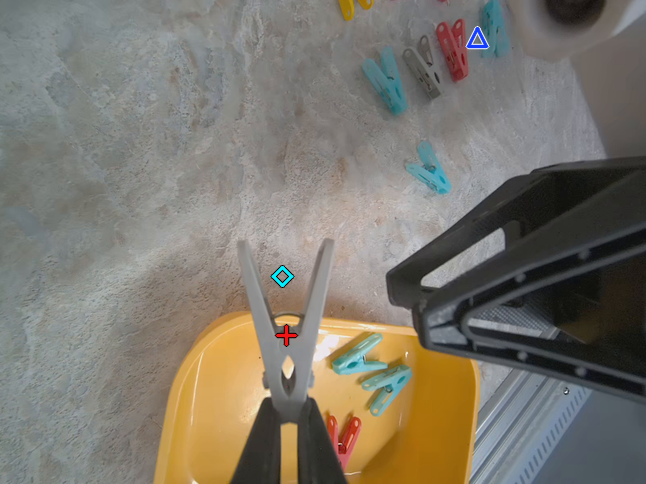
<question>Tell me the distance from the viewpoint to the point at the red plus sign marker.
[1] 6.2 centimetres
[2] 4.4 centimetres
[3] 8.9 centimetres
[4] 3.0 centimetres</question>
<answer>[3] 8.9 centimetres</answer>
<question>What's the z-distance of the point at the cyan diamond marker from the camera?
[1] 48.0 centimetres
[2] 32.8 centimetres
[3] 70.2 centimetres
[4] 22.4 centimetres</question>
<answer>[4] 22.4 centimetres</answer>
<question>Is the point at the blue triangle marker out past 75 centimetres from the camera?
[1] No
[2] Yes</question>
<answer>[1] No</answer>
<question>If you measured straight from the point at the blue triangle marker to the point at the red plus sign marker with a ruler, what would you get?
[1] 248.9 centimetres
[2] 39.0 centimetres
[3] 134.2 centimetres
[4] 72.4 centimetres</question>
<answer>[2] 39.0 centimetres</answer>
